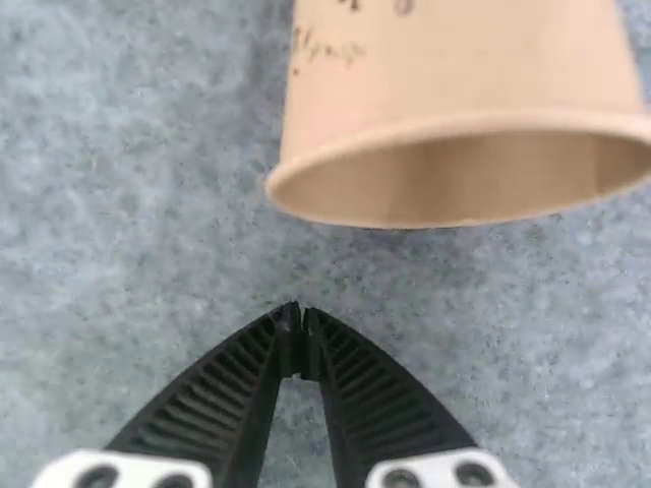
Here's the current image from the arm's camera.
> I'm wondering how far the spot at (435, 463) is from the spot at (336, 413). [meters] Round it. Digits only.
0.02
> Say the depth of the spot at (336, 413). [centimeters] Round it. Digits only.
9
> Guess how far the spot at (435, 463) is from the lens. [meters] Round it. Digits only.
0.08
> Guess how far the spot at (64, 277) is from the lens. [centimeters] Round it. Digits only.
12
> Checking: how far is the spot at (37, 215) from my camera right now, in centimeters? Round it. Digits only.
12
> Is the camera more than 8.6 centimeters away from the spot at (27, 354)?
Yep.
